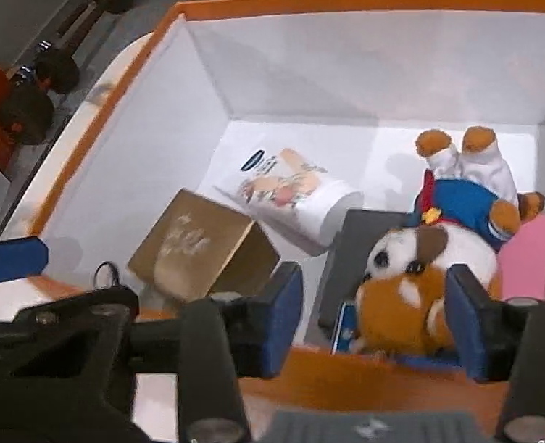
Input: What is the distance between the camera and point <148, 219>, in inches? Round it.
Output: ~14 in
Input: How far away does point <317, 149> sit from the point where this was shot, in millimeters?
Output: ~392 mm
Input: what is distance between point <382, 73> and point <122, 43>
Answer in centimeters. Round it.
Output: ~196 cm
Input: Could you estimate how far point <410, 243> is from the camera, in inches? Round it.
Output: ~9 in
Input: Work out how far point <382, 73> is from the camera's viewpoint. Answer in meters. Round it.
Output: ~0.34 m
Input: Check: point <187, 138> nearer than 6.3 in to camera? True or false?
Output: false
